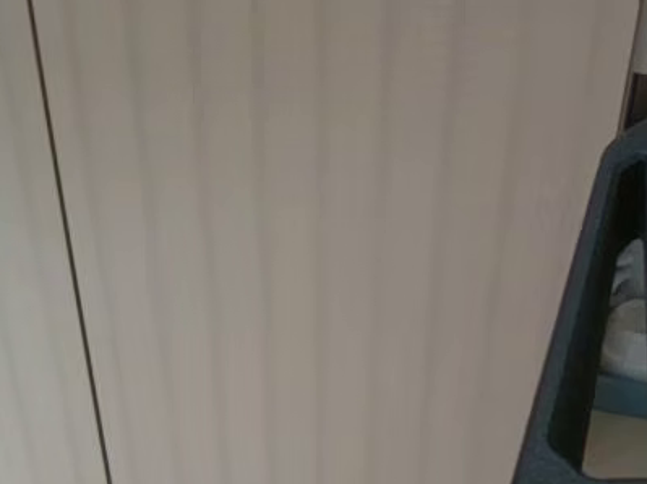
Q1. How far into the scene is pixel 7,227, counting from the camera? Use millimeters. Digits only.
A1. 915

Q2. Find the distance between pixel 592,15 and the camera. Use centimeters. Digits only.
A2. 64.3

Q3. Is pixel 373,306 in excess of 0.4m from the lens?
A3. Yes.

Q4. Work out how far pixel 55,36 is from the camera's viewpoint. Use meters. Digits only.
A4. 0.791

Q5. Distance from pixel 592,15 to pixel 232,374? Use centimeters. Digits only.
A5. 45.0

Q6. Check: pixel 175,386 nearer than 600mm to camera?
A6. No.

